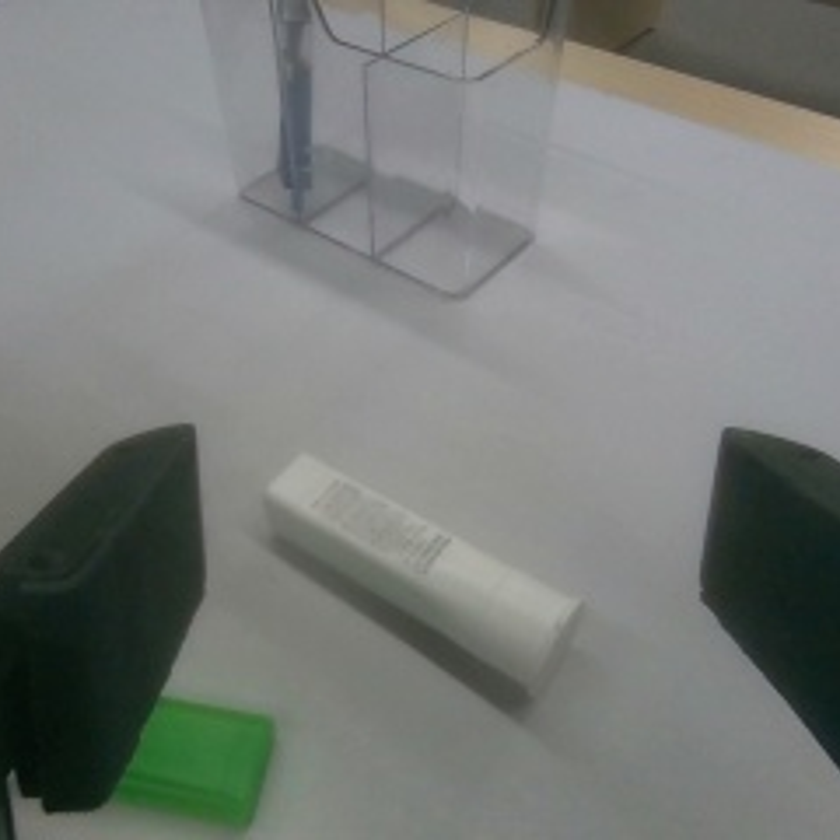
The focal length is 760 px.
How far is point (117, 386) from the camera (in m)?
0.27
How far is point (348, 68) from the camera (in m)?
0.26
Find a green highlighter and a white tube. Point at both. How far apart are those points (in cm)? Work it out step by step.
Green highlighter: pixel (197, 771), depth ≈ 17.3 cm
White tube: pixel (491, 607), depth ≈ 18.2 cm
Difference in the image plane ≈ 7.7 cm
Depth difference = 18.2 - 17.3 = 0.9 cm
Straight-line distance = sqrt(difference in the image plane^2 + depth difference^2) = sqrt(7.7^2 + 0.9^2) = 7.8 cm
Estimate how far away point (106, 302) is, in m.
0.30
